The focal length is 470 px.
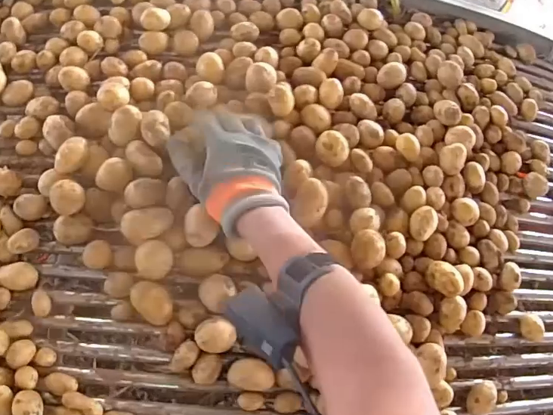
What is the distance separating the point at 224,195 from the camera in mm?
486

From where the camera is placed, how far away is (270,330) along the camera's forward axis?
358 mm

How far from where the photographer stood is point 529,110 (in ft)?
2.563

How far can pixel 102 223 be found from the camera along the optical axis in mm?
527

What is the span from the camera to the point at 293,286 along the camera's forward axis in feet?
1.233

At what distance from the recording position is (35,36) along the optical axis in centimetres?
66.2

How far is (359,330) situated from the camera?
1.042 ft

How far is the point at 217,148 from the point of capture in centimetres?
49.0

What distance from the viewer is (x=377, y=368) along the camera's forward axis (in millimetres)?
287
